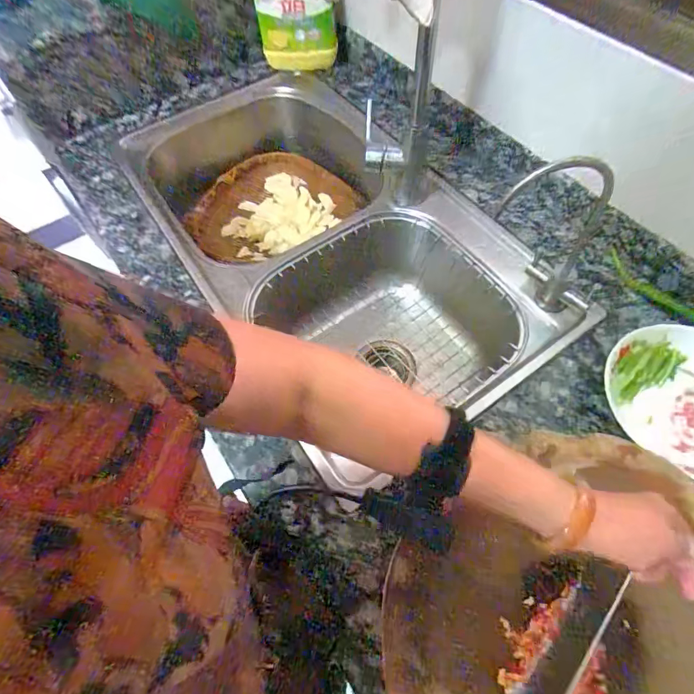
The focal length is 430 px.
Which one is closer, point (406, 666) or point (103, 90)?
point (406, 666)

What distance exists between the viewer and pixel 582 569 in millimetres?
364

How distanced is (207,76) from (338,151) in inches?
11.88

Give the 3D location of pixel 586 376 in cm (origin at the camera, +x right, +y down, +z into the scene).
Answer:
(29.5, 3.5, 52.7)

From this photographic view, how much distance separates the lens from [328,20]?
30.31 inches

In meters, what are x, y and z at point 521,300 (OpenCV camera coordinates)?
(0.250, -0.068, 0.609)

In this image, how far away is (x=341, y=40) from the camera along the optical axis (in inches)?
31.77

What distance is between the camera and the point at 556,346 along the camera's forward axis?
564mm

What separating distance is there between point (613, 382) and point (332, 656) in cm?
41.7

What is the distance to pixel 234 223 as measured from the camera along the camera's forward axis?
0.995m

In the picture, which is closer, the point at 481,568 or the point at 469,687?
the point at 469,687

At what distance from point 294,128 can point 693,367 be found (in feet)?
2.768

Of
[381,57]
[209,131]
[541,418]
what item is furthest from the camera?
[209,131]

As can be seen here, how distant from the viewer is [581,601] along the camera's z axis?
1.171 feet

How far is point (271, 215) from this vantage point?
38.81 inches

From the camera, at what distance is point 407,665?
38.4cm

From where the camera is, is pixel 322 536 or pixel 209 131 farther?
pixel 209 131

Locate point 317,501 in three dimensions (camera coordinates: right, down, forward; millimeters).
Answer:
(-31, 166, 475)

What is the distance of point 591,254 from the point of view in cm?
58.5

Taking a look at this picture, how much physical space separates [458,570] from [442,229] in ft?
1.623

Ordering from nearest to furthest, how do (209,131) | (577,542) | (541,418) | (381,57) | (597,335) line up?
(577,542)
(541,418)
(597,335)
(381,57)
(209,131)

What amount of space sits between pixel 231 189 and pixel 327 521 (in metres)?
0.782

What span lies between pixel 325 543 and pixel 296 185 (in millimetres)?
791
